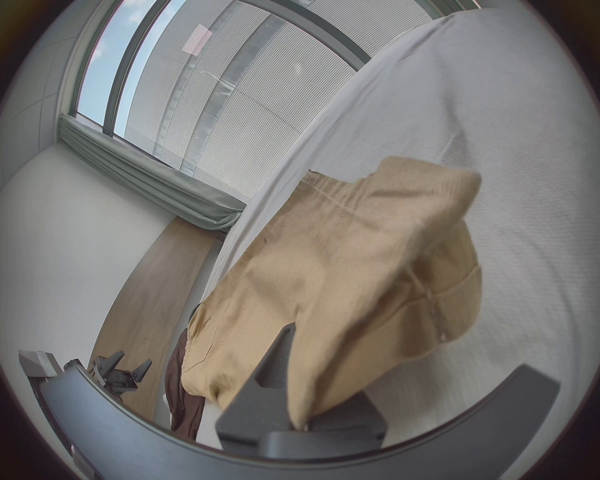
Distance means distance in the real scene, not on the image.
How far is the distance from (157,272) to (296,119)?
1329 mm

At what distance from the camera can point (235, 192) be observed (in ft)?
4.088

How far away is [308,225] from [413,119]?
150mm

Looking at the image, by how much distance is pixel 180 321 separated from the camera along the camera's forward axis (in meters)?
0.740

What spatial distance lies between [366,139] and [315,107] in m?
1.012

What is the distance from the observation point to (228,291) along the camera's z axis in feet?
0.868

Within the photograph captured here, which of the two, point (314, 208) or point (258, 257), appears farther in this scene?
point (258, 257)

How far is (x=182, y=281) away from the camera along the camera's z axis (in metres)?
0.884

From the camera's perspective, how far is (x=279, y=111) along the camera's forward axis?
88.2cm

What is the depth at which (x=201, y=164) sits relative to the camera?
42.48 inches

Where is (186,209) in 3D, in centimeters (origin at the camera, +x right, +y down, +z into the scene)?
(-86.5, -23.4, 108.1)

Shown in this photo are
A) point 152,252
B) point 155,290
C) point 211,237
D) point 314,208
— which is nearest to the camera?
point 314,208

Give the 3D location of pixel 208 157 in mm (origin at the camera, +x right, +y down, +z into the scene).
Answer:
(-691, -631, 1047)

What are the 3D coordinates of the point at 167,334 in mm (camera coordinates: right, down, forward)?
(-710, 506, 638)

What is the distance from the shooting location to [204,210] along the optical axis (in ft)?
3.723

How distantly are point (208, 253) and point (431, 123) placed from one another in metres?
1.327

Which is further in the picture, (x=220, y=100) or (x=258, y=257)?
(x=220, y=100)

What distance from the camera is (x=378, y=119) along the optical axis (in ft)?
0.536

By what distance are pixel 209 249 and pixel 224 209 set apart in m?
0.334

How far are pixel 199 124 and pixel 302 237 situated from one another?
1311mm

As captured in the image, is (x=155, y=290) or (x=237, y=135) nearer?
(x=155, y=290)

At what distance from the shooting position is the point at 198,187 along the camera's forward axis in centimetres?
106.9

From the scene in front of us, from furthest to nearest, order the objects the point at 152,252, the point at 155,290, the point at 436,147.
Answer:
the point at 152,252, the point at 155,290, the point at 436,147
